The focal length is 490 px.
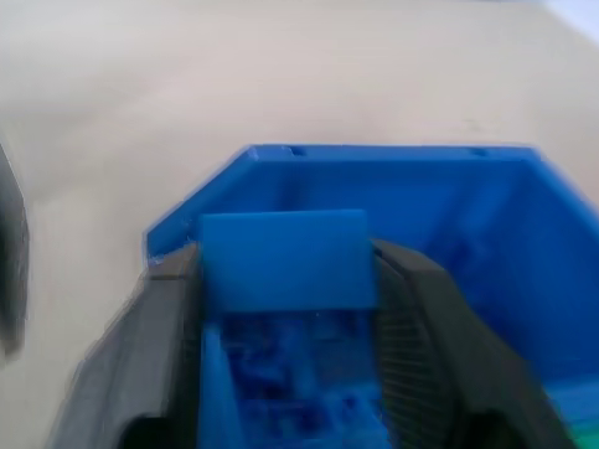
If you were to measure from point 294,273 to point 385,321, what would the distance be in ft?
0.060

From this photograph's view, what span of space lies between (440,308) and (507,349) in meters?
0.010

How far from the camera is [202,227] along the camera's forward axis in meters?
0.095

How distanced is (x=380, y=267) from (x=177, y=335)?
0.039 meters

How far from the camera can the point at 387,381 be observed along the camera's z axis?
0.084 metres

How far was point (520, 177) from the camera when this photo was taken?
0.760 ft

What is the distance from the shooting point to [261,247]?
9.2 centimetres

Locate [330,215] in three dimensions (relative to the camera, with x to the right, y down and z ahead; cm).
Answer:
(0.6, -0.2, 9.6)

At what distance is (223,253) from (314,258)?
0.017 m

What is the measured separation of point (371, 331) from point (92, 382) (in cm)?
5.1

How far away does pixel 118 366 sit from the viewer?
0.203 ft

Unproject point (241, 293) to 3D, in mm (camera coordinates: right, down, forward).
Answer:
(-11, 13, 89)

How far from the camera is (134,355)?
0.206 ft

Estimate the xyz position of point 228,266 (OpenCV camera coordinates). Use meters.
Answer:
(-0.013, 0.008, 0.091)

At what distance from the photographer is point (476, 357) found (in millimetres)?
65

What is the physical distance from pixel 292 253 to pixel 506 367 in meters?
0.041

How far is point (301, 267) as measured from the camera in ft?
0.300

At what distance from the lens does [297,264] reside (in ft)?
0.300
